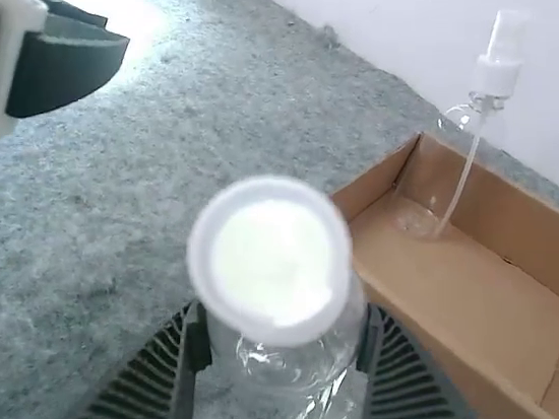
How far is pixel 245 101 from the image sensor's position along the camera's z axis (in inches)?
16.20

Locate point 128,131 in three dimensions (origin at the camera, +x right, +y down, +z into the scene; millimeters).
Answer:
(-111, -58, 342)

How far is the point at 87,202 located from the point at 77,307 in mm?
74

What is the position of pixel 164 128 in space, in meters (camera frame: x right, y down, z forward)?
(-0.089, -0.062, 0.355)

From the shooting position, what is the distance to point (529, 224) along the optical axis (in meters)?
0.320

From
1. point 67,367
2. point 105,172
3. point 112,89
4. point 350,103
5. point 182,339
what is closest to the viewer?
point 182,339

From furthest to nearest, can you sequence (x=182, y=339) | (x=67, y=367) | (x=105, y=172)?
1. (x=105, y=172)
2. (x=67, y=367)
3. (x=182, y=339)

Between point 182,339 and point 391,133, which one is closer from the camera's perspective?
point 182,339

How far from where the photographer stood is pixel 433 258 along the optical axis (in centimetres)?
33.7

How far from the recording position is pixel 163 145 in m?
0.341

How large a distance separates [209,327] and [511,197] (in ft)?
0.895

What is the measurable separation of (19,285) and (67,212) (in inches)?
2.12

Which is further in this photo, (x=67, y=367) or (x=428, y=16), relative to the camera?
(x=428, y=16)

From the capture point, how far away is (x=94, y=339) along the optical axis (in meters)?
0.224

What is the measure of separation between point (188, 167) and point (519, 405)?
0.805ft

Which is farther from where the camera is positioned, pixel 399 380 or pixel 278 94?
pixel 278 94

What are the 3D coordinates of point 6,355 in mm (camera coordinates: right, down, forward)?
(-125, 67, 209)

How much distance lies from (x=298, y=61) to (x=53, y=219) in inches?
12.60

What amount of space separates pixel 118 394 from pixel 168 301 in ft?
0.525

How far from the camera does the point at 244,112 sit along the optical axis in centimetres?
40.0

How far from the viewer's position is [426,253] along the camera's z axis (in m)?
0.338

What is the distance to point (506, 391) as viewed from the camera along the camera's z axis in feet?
0.693

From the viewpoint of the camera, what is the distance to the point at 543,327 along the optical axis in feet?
1.013
